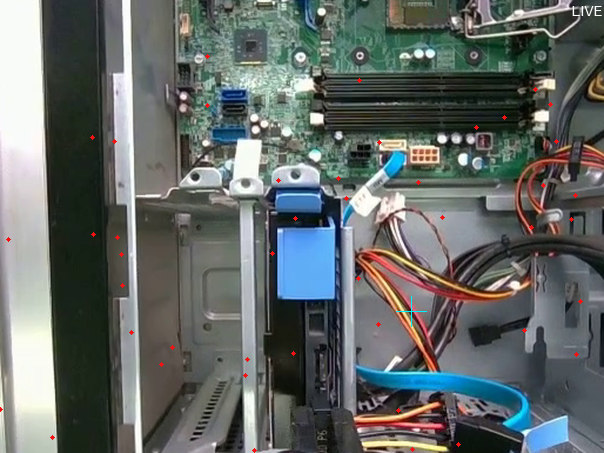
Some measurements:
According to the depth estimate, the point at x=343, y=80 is 0.304 m from the camera.
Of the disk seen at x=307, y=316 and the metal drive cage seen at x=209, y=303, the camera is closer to the disk.
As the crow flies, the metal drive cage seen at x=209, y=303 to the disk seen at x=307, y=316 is 0.165 m.
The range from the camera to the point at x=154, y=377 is 0.243 m.
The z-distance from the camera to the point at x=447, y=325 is 0.262 m.
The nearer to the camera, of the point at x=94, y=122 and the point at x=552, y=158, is the point at x=94, y=122.
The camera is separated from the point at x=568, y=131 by 0.303 m.
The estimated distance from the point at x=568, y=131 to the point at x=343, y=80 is 0.149 m.
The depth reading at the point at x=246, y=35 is 0.309 m.
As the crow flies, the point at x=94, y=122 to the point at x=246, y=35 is 0.183 m.
